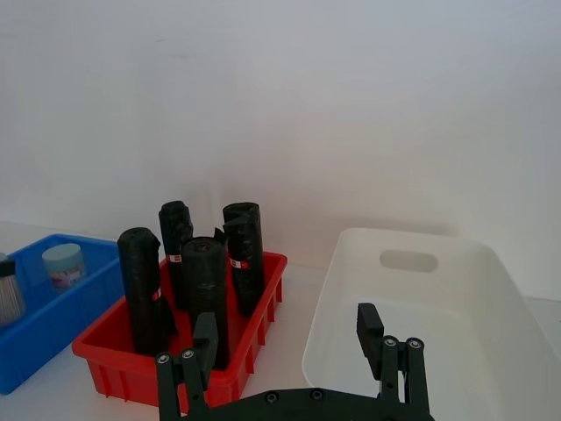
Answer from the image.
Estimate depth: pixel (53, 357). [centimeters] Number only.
42.2
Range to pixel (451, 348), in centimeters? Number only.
42.9
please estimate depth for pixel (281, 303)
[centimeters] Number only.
52.1
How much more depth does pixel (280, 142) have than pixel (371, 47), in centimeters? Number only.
8.6
